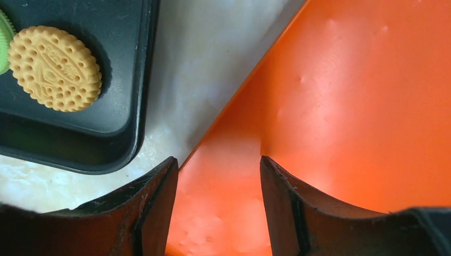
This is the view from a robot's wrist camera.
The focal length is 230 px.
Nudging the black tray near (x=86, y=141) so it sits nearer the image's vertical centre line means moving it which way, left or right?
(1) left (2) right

(2) right

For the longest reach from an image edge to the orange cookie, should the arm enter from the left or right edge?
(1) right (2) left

(1) right

